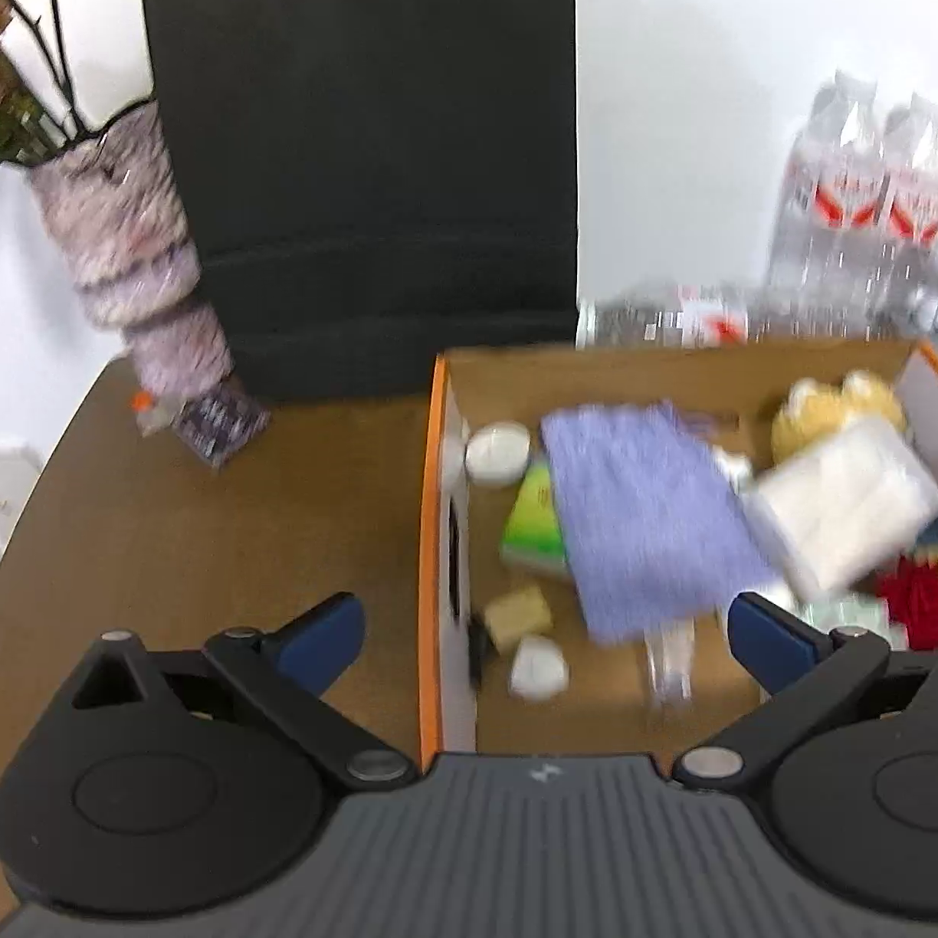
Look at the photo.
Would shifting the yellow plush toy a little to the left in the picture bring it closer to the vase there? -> yes
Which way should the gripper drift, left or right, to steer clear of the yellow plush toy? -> left
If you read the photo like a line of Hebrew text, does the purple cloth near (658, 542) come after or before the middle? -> before
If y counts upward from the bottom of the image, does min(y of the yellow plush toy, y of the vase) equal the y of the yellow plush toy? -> yes
